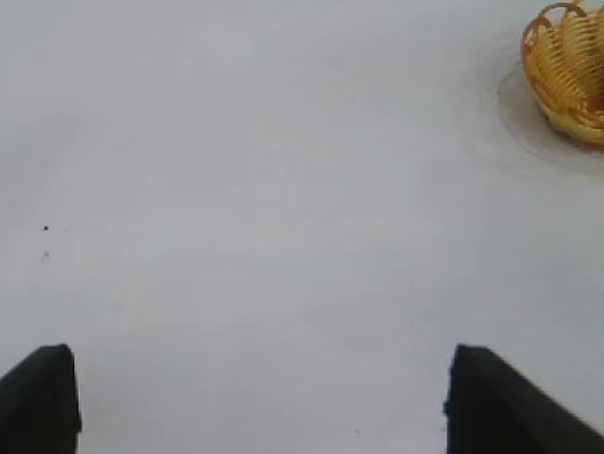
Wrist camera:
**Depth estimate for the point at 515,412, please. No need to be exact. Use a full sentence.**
In camera coordinates, the point at 515,412 has a depth of 10 centimetres.

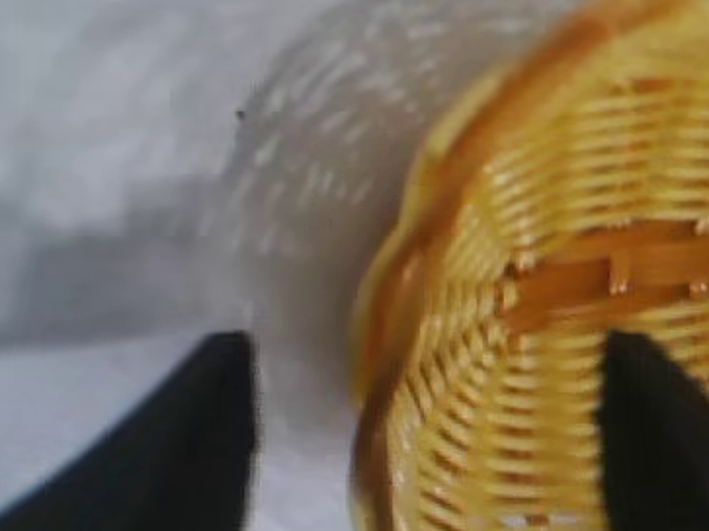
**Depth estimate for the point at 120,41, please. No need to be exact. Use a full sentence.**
In camera coordinates, the point at 120,41 has a depth of 15 centimetres.

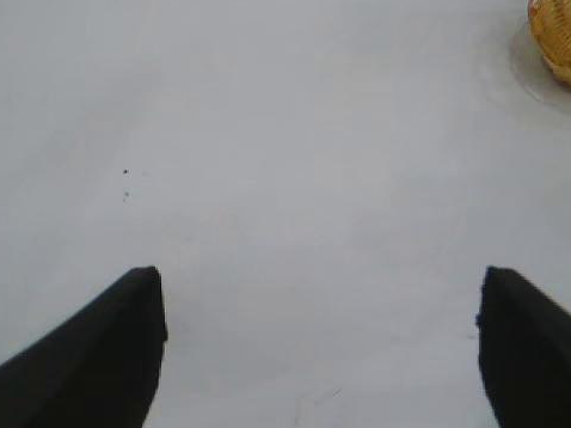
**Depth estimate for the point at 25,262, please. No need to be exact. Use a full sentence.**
In camera coordinates, the point at 25,262 has a depth of 42 centimetres.

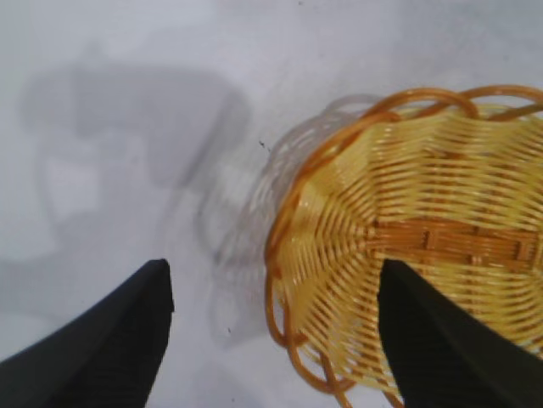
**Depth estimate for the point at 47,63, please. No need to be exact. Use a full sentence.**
In camera coordinates, the point at 47,63 has a depth of 18 centimetres.

